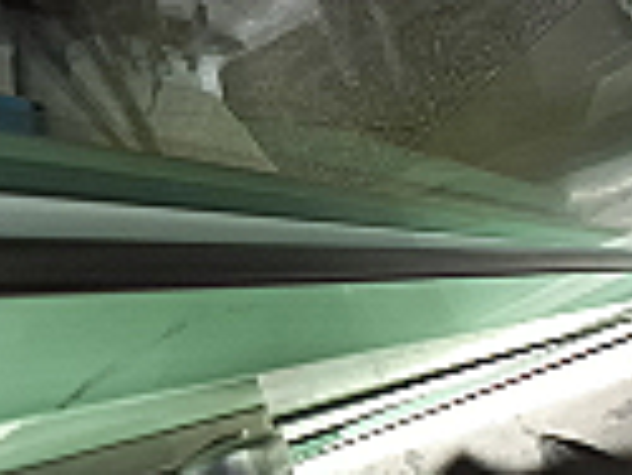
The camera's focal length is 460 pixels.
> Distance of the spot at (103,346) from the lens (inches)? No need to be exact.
Roughly 5 in.
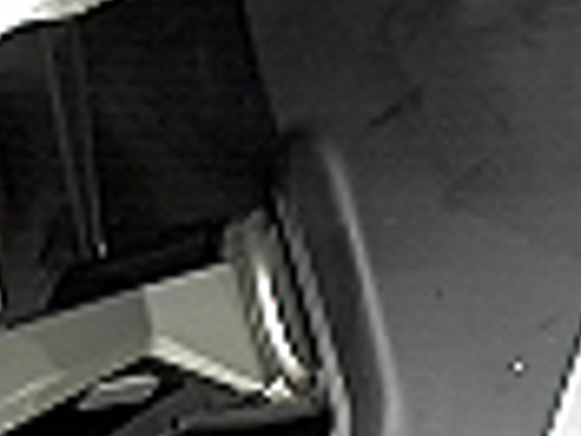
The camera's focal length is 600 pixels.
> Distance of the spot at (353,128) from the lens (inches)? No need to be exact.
Roughly 18 in.
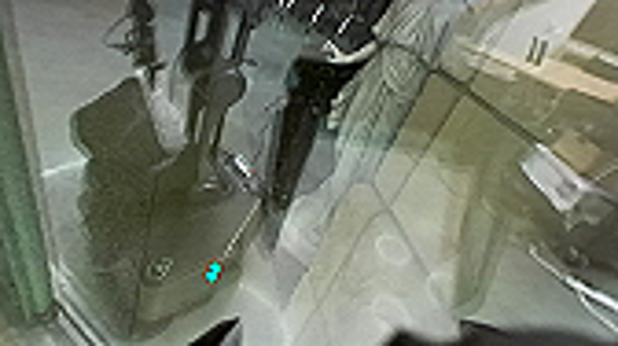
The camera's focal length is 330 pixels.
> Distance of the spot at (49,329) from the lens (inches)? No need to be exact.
Roughly 42 in.
